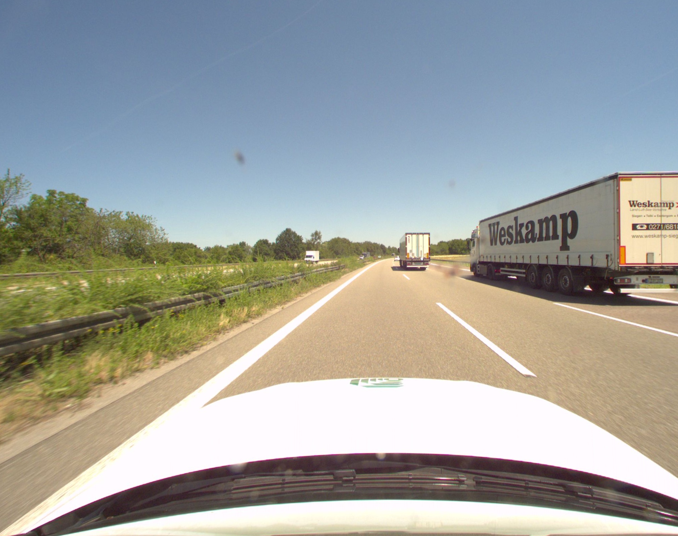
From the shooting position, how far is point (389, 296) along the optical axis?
40.6 feet

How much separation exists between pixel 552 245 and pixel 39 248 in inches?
1666

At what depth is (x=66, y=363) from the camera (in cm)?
495

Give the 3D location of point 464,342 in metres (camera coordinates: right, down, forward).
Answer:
(2.21, 1.27, 5.56)

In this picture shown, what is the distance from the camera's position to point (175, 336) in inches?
233

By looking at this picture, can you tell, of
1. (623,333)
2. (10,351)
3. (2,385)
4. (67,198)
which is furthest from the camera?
(67,198)

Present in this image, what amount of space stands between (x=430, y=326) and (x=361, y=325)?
1503 mm

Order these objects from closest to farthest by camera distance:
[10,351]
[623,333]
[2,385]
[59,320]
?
[2,385] < [10,351] < [59,320] < [623,333]

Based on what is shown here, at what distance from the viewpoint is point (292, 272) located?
16.4m

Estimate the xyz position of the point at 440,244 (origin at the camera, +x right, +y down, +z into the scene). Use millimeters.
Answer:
(10479, -2409, 32543)

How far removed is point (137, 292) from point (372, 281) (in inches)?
595

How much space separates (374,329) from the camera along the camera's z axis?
22.6 ft

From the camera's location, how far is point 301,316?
8596 mm

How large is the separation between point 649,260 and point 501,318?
4.65 metres

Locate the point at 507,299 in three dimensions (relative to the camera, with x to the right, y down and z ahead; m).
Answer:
(5.86, 1.08, 10.80)

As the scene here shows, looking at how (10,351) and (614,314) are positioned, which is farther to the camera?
(614,314)

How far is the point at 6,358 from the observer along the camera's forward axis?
4368 mm

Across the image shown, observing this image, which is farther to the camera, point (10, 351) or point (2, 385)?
point (10, 351)

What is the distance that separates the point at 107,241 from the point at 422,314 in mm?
57382

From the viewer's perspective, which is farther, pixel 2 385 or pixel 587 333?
pixel 587 333

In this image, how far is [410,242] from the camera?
33.0 meters

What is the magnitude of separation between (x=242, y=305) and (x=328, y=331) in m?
2.83

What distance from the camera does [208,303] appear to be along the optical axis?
8.60 meters
